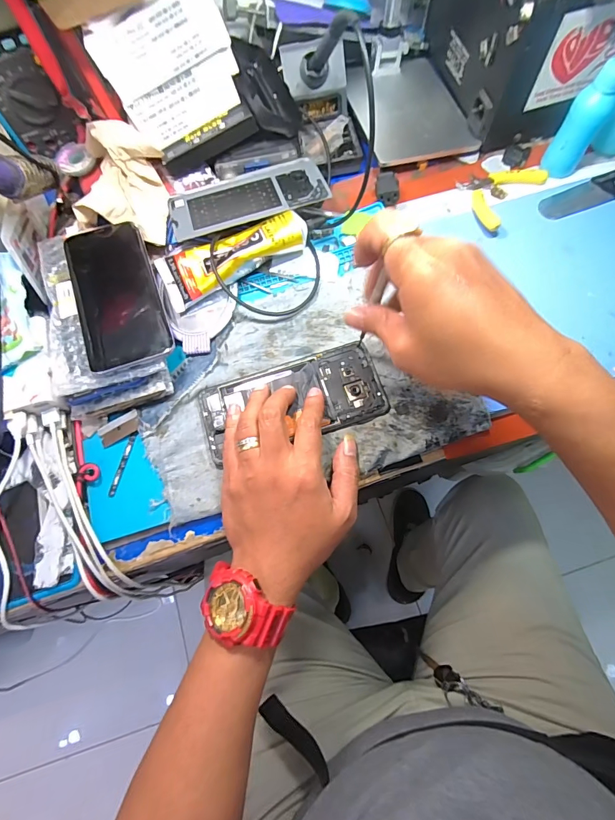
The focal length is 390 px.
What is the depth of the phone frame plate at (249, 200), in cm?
39.7
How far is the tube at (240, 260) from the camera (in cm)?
37.7
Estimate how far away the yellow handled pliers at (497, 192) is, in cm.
40.1
